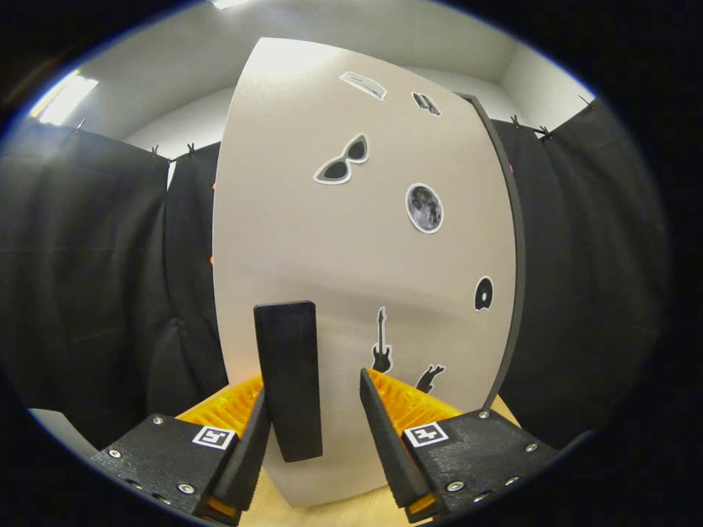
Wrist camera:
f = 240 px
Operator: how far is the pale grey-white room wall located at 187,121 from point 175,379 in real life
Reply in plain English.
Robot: About 1454mm, straight-line.
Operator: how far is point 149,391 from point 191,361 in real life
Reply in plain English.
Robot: About 272mm, straight-line.
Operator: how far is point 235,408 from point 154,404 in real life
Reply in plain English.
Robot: About 1032mm, straight-line.
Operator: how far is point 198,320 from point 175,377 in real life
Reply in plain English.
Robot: About 321mm, straight-line.
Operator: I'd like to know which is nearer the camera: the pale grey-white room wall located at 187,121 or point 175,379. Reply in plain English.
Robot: I'd say point 175,379.
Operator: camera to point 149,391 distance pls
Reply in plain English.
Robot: The depth is 562mm.
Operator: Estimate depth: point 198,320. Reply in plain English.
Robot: Its depth is about 746mm.
